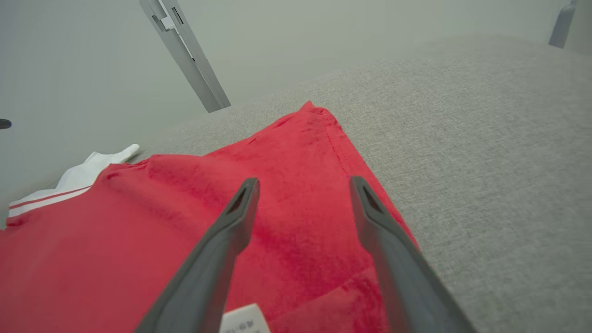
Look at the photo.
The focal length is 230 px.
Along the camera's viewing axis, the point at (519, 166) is 131 millimeters out.
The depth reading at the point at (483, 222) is 115 millimeters.
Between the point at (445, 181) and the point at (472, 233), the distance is 35 millimeters.
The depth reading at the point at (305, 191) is 154 millimeters.
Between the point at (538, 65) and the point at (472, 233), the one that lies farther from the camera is the point at (538, 65).
